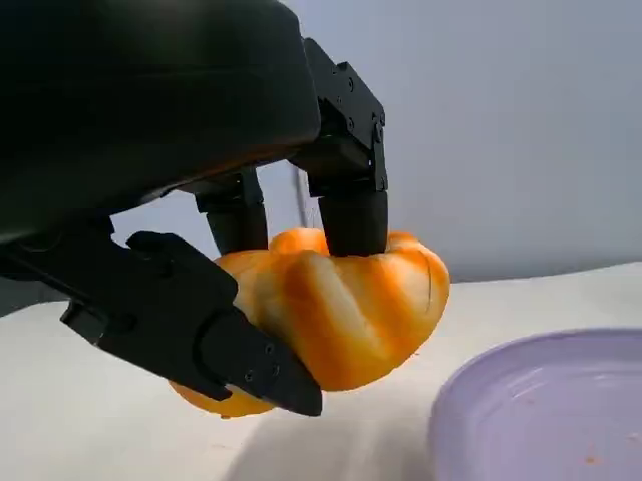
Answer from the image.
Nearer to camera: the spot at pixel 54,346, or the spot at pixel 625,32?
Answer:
The spot at pixel 625,32
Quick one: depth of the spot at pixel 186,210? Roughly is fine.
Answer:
Approx. 493 millimetres
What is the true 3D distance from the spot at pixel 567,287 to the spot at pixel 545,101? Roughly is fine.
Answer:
Approx. 175 millimetres
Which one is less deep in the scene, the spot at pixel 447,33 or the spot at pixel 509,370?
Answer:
The spot at pixel 509,370
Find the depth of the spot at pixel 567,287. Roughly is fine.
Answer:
Approx. 352 millimetres
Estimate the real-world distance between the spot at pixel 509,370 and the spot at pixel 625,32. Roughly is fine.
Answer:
Approx. 334 millimetres
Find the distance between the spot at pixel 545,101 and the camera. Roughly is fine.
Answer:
Approx. 368 millimetres
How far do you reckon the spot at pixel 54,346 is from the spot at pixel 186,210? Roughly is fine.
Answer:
Approx. 205 millimetres
